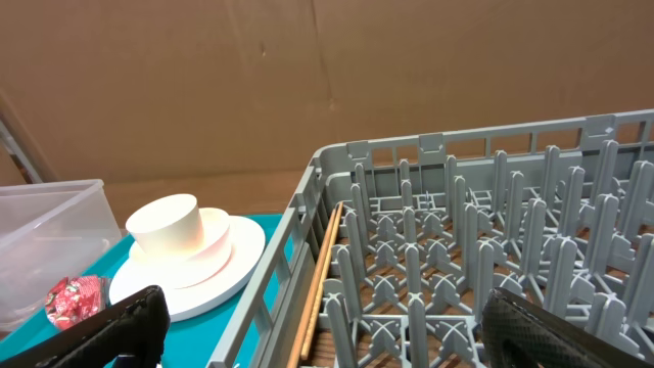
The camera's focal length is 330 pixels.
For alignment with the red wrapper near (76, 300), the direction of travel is left.
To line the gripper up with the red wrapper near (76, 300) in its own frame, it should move 0.285 m left and 0.207 m down.
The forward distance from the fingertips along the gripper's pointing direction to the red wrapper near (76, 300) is 0.212 m.
